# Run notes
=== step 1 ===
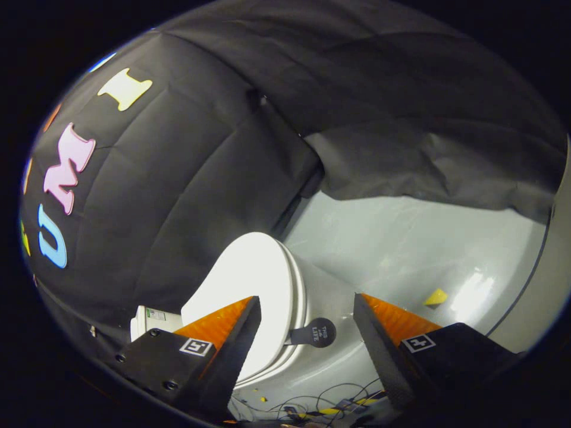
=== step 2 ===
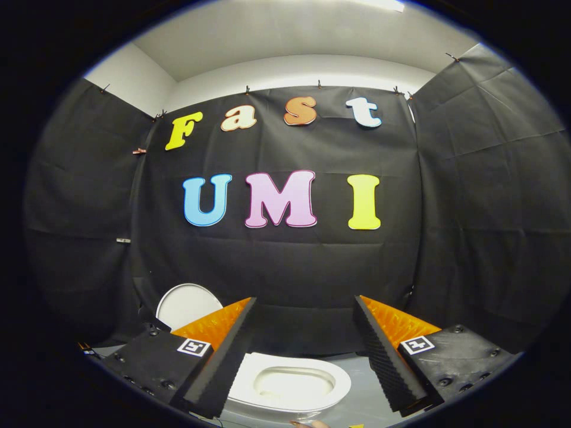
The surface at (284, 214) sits 0.917 m from the camera.
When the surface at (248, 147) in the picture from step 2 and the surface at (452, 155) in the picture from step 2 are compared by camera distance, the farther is the surface at (248, 147) in the picture from step 2.
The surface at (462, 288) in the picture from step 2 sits 0.488 m from the camera.
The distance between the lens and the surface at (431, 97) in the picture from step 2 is 0.665 m.
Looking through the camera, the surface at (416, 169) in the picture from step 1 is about 0.514 m away.
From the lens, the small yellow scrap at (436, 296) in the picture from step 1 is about 0.357 m away.
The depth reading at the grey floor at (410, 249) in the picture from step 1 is 0.502 m.
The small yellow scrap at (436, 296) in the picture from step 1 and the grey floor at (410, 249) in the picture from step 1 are 0.194 m apart.
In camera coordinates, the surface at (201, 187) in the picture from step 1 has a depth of 0.658 m.
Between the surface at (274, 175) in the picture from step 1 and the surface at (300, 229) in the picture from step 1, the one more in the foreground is the surface at (274, 175) in the picture from step 1.
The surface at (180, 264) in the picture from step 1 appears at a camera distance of 0.726 m.
